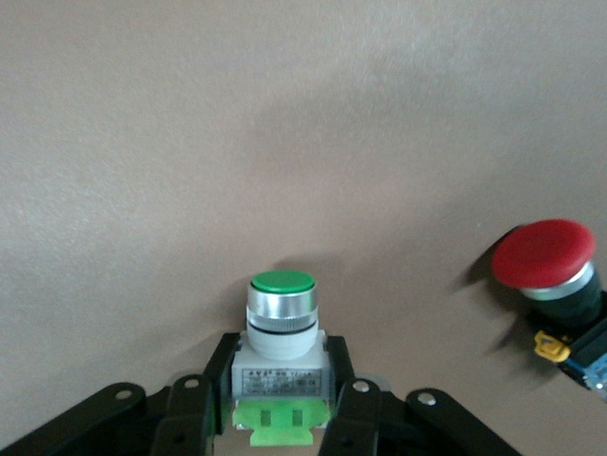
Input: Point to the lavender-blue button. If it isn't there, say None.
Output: None
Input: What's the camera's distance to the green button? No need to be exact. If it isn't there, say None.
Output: Roughly 136 mm.
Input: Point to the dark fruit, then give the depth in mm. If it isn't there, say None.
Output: None
